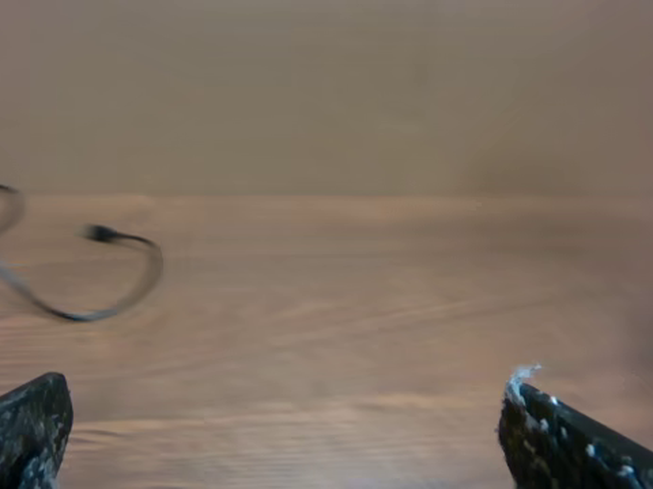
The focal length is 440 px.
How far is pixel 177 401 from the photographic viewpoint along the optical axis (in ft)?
1.07

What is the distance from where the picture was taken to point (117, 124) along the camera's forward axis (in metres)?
0.56

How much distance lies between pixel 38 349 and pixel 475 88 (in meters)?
0.63

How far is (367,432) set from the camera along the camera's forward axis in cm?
32.9

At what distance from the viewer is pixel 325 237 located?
0.57 meters

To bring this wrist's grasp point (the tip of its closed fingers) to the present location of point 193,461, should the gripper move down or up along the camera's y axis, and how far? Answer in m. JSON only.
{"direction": "down", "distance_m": 0.112}

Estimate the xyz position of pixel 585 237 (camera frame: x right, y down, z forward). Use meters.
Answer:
(0.365, -0.010, 0.652)

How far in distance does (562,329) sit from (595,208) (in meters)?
0.37

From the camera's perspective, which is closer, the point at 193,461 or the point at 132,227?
the point at 193,461

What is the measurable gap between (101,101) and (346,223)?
1.158ft

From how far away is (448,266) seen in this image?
540 mm

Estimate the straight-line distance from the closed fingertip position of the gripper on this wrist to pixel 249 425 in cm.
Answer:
25.0

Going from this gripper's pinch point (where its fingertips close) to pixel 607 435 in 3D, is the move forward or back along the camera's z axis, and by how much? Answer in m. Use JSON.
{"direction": "back", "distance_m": 0.023}

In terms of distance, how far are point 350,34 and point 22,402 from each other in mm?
586

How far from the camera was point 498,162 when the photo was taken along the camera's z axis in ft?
2.38

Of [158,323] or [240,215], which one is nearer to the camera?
[158,323]

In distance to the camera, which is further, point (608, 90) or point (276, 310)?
point (608, 90)

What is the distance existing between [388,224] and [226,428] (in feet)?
1.23

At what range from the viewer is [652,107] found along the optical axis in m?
0.74

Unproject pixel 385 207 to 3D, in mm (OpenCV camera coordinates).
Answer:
(85, -55, 661)

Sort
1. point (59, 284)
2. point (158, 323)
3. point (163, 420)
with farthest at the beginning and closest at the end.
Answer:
1. point (59, 284)
2. point (158, 323)
3. point (163, 420)

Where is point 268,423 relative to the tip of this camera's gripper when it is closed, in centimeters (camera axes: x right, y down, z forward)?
(-3.5, 9.8, 22.8)

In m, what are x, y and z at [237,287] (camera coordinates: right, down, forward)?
(-0.094, 0.045, 0.456)

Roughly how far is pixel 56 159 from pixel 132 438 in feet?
1.41

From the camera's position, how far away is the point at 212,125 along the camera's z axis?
58.7 centimetres

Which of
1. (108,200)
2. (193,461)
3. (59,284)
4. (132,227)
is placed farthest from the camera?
(108,200)

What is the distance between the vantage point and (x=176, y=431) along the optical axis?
30.6cm
